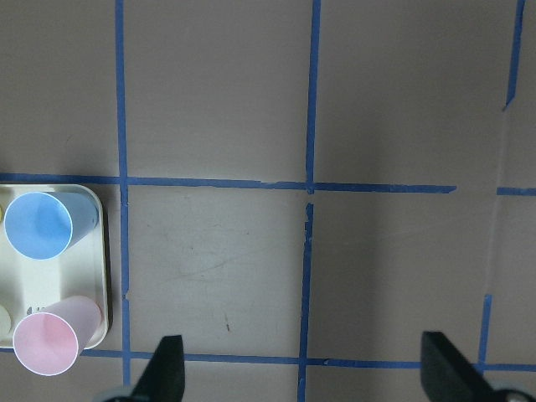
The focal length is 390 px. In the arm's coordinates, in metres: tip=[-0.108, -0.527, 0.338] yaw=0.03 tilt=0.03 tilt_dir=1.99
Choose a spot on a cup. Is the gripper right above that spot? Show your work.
Cup: pixel (51, 337)
Spot straight below the gripper: (285, 224)
Error right in the picture ≈ -0.289 m
Error up in the picture ≈ -0.126 m
Picture right, in the arm's axes = (cos(yaw), sin(yaw)) = (cos(0.03), sin(0.03)) = (1.000, 0.030)
Picture up, in the arm's axes = (-sin(yaw), cos(yaw)) = (-0.030, 1.000)
Move = error right · picture right + error up · picture up = -0.289 · (1.000, 0.030) + (-0.126) · (-0.030, 1.000) = (-0.285, -0.135) m
Target = tip + move = (-0.108, -0.527) + (-0.285, -0.135) = (-0.393, -0.662) m
Length of the move = √((-0.285)² + (-0.135)²) = 0.315 m
Lined up (within 0.02 m)? 0.315 ≥ 0.02, so no
